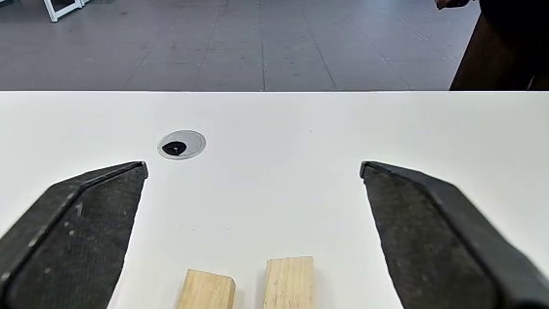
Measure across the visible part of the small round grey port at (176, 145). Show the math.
True span ≈ 5.5 cm
Edge pixels: (158, 145), (205, 145)
Span in the image = 205 − 158 = 47 px
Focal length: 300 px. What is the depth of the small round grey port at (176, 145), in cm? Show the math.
Distance from the camera = focal length × true span ÷ span in the image = 300 × 5.5 ÷ 47 = 35.1 cm
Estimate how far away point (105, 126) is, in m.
0.375
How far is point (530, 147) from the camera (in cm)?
37.0
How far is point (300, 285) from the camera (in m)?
0.205
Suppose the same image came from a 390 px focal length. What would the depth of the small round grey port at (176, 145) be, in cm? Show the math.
Distance from the camera = focal length × true span ÷ span in the image = 390 × 5.5 ÷ 47 = 45.6 cm
